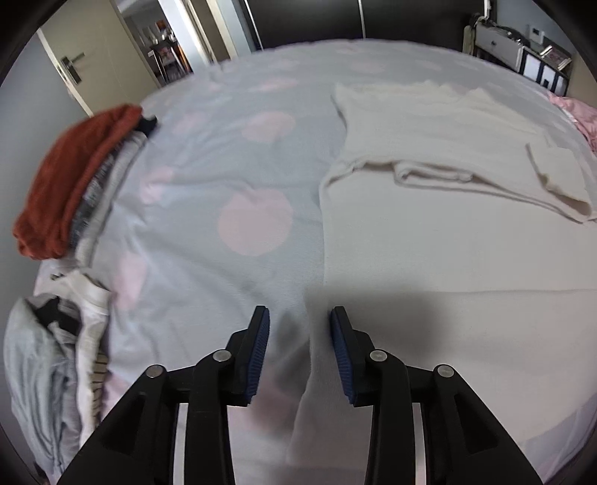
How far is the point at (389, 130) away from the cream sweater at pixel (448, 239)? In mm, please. 137 millimeters
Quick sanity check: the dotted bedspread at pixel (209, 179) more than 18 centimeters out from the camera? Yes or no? yes
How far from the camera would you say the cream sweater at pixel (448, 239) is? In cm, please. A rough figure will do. 15 centimeters
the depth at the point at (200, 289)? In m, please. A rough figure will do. 0.17 meters
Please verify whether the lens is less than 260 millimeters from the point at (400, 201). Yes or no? yes
